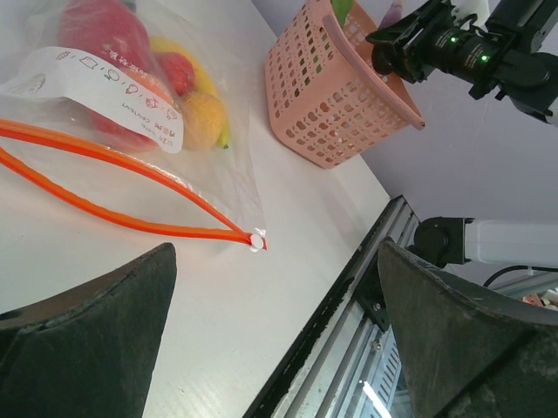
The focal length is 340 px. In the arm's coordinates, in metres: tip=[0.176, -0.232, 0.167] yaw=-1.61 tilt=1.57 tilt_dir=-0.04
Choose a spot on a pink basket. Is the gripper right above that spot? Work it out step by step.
Pink basket: pixel (332, 108)
Spot straight below the gripper: (127, 343)
Gap right in the picture ≈ 0.148 m
Gap up in the picture ≈ 0.320 m
Picture right, in the arm's axes = (cos(yaw), sin(yaw)) = (cos(-1.61), sin(-1.61)) = (-0.039, -0.999)
Picture up, in the arm's axes = (-sin(yaw), cos(yaw)) = (0.999, -0.039)
Move = gap right × picture right + gap up × picture up = 0.148 × (-0.039, -0.999) + 0.320 × (0.999, -0.039) = (0.314, -0.160) m
Goal = tip + move = (0.176, -0.232) + (0.314, -0.160) = (0.490, -0.392) m
Length of the move = √(0.314² + (-0.160)²) = 0.352 m
Lined up (within 0.02 m)? 0.352 ≥ 0.02, so no
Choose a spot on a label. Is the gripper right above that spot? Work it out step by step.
Label: pixel (55, 71)
Spot straight below the gripper: (127, 343)
Gap right in the picture ≈ -0.119 m
Gap up in the picture ≈ 0.135 m
Picture right, in the arm's axes = (cos(yaw), sin(yaw)) = (cos(-1.61), sin(-1.61)) = (-0.039, -0.999)
Picture up, in the arm's axes = (-sin(yaw), cos(yaw)) = (0.999, -0.039)
Move = gap right × picture right + gap up × picture up = -0.119 × (-0.039, -0.999) + 0.135 × (0.999, -0.039) = (0.140, 0.114) m
Goal = tip + move = (0.176, -0.232) + (0.140, 0.114) = (0.316, -0.118) m
Length of the move = √(0.140² + 0.114²) = 0.181 m
Lined up (within 0.02 m)? 0.181 ≥ 0.02, so no
